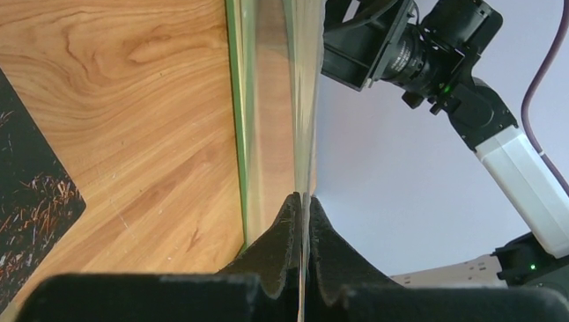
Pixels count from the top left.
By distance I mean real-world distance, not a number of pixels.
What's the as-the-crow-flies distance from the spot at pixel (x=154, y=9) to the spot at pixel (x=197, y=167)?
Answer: 12.6 centimeters
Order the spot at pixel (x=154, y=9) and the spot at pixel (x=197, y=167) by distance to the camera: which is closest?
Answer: the spot at pixel (x=154, y=9)
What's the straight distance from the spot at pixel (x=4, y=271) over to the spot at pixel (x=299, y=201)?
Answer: 12.2 centimeters
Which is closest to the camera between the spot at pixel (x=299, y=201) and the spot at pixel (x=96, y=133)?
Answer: the spot at pixel (x=299, y=201)
